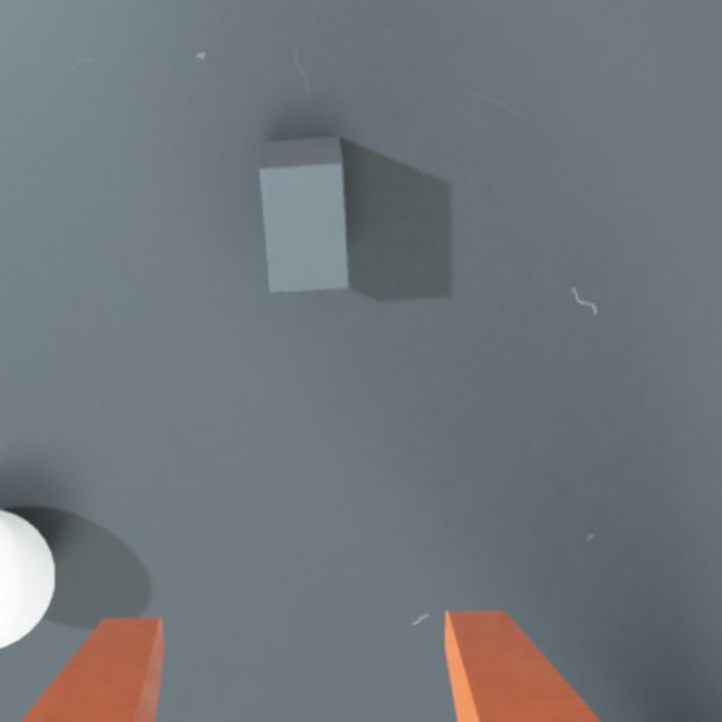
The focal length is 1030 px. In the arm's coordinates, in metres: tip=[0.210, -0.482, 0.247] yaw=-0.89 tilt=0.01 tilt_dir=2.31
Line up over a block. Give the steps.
Block: pixel (304, 215)
Going straight down, the gripper lands at: (302, 238)
Error right in the image ≈ 0.001 m
Error up in the image ≈ 0.007 m
Image right, in the arm's axes = (cos(yaw), sin(yaw)) = (cos(-0.89), sin(-0.89)) = (0.629, -0.777)
Image up, in the arm's axes = (-sin(yaw), cos(yaw)) = (0.777, 0.629)
Move = error right * image right + error up * image up = 0.001 * (0.629, -0.777) + 0.007 * (0.777, 0.629) = (0.006, 0.004) m
Goal = tip + move = (0.210, -0.482) + (0.006, 0.004) = (0.216, -0.478) m
Distance to move = sqrt(0.006^2 + 0.004^2) = 0.007 m
Lined up before moving (within 0.02 m)? 0.007 < 0.02, so yes
